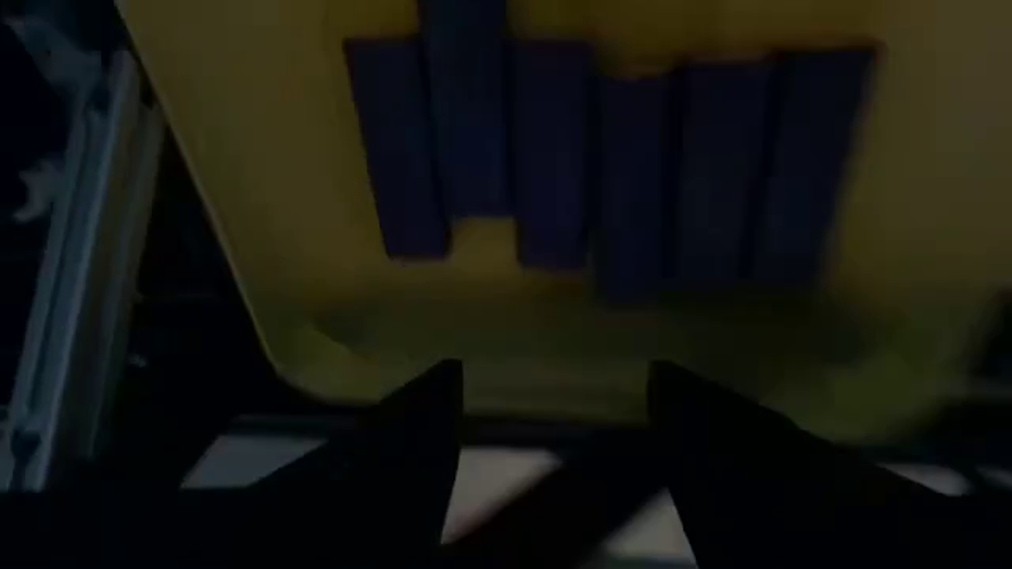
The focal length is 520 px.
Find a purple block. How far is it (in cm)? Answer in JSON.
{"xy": [385, 60], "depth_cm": 11.2}
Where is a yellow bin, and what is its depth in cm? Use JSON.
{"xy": [848, 354], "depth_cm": 13.5}
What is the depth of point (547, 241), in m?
0.133
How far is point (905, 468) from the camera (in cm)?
18.6
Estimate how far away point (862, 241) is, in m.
0.123
